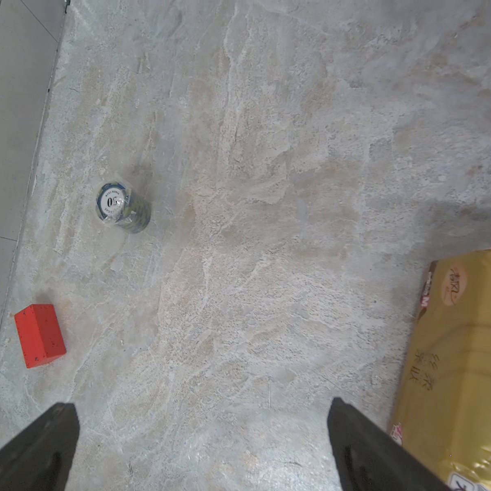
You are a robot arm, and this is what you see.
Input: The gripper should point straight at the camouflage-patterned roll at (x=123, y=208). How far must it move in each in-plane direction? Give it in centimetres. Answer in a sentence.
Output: In the wrist camera view, aligning the jaws with the camouflage-patterned roll at (x=123, y=208) takes a move of 7.7 cm left and 0.9 cm up.
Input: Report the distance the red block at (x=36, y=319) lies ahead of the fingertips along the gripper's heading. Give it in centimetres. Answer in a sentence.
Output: The gripper's remaining advance to be level with the red block at (x=36, y=319) is 16.9 cm.
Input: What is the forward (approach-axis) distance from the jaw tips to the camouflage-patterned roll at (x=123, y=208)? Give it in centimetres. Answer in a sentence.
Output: The axial distance from the jaws to the camouflage-patterned roll at (x=123, y=208) is 18.7 cm.
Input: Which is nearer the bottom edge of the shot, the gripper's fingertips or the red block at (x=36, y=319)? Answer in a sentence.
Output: The gripper's fingertips are closer to the bottom edge than the red block at (x=36, y=319).
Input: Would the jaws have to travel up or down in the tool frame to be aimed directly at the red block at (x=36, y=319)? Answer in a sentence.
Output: In gripper coordinates, the vertical direction toward the red block at (x=36, y=319) is down.
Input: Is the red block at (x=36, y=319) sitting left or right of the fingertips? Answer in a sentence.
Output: To grasp the red block at (x=36, y=319), the jaws have to slide left.
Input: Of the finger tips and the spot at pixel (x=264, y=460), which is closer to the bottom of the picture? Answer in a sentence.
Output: The spot at pixel (x=264, y=460) is nearer the bottom of the picture than the finger tips.
